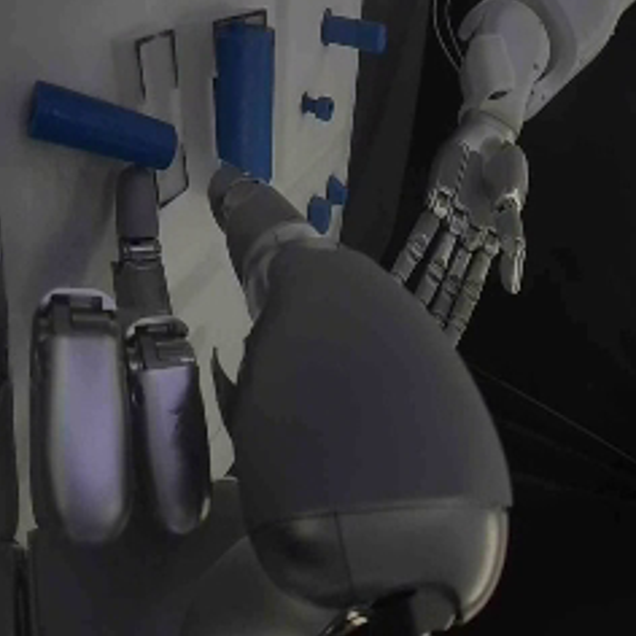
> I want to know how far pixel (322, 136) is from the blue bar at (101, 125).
roughly 213 millimetres
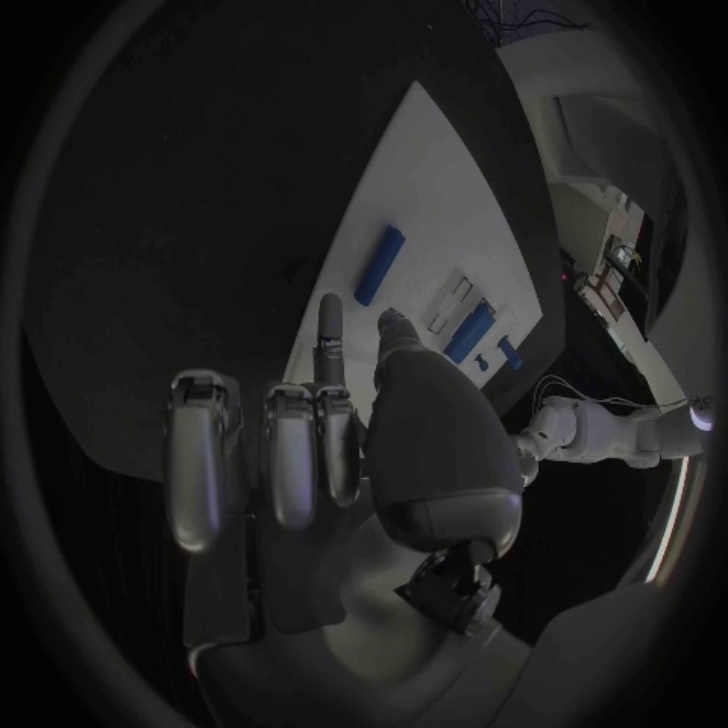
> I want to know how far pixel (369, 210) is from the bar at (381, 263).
roughly 32 millimetres
